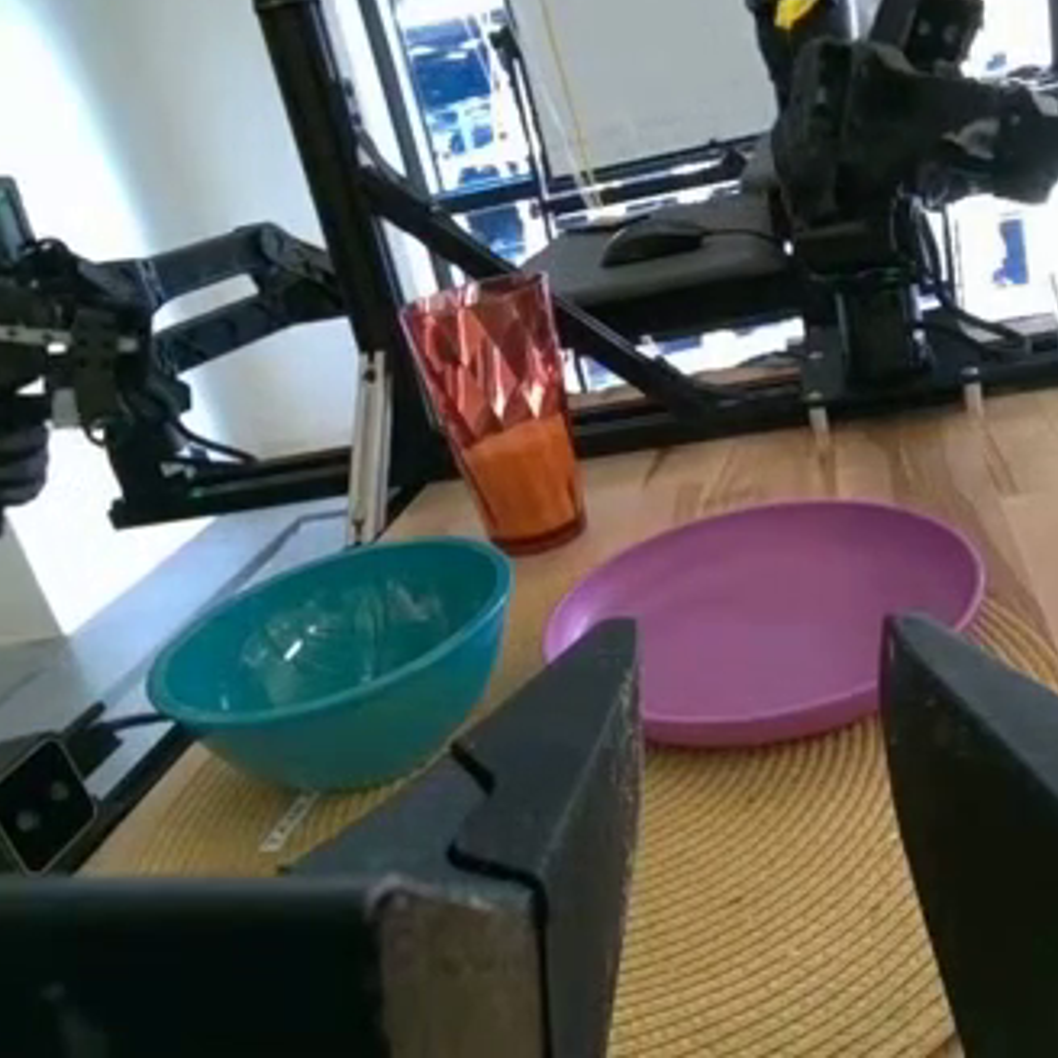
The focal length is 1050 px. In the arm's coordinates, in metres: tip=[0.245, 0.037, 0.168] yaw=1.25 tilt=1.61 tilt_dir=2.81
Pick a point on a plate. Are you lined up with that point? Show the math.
Plate: pixel (759, 614)
Spot straight below the gripper: below the image
Error right in the image ≈ 0.001 m
Error up in the image ≈ 0.353 m
Image right, in the arm's axes = (cos(yaw), sin(yaw)) = (cos(1.25), sin(1.25)) = (0.315, 0.949)
Image up, in the arm's axes = (-sin(yaw), cos(yaw)) = (-0.949, 0.315)
Move = error right × image right + error up × image up = 0.001 × (0.315, 0.949) + 0.353 × (-0.949, 0.315) = (-0.335, 0.112) m
Target = tip + move = (0.245, 0.037) + (-0.335, 0.112) = (-0.090, 0.149) m
Distance to move = √((-0.335)² + 0.112²) = 0.353 m
Lined up (within 0.02 m)? 0.353 ≥ 0.02, so no
